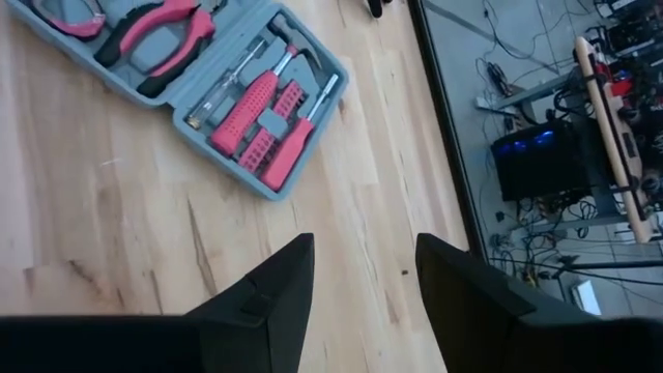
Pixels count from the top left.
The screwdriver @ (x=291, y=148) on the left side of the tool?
Yes.
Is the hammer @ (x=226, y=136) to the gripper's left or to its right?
Left.
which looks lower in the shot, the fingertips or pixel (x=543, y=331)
Pixel (x=543, y=331).
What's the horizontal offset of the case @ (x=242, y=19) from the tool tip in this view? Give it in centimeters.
10.3 centimeters left.
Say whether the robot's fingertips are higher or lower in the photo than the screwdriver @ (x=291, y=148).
Lower.
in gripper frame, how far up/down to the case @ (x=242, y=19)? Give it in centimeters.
9.7 centimeters up.
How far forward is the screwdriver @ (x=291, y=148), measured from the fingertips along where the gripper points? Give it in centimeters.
23.8 centimeters.
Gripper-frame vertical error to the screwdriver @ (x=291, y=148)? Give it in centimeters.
2.7 centimeters down.
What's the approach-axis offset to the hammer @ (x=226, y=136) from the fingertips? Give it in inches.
7.9 inches.
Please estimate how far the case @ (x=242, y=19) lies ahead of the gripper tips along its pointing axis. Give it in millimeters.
279 millimeters.
